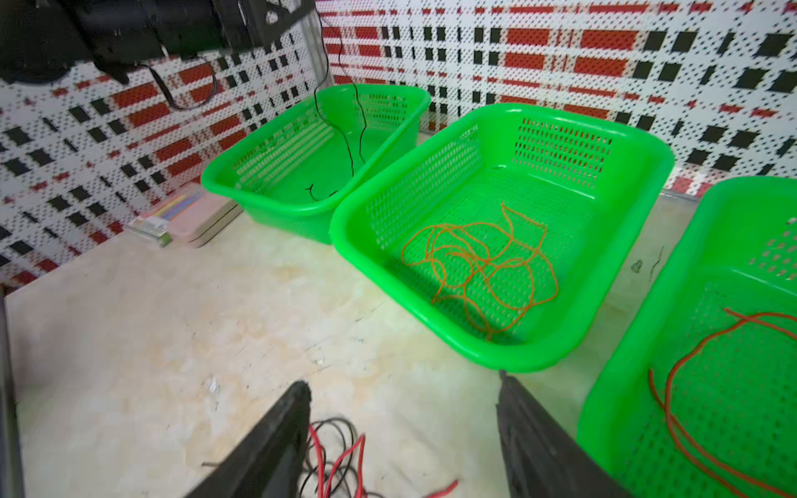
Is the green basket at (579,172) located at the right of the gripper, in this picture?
yes

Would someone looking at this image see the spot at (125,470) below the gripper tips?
Yes.

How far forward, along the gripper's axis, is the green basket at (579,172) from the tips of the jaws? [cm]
35.9 cm in the pointing direction.

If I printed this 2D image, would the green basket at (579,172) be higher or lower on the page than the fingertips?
In the 2D image, the green basket at (579,172) appears higher than the fingertips.

